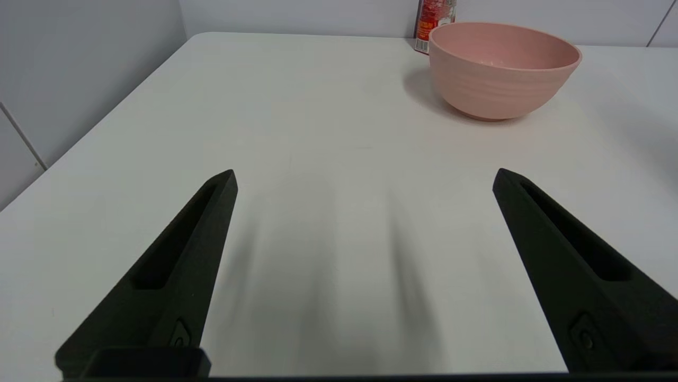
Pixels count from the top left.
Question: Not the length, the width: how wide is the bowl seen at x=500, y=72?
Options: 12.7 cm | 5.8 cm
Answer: 12.7 cm

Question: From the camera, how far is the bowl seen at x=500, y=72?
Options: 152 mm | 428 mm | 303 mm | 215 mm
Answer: 303 mm

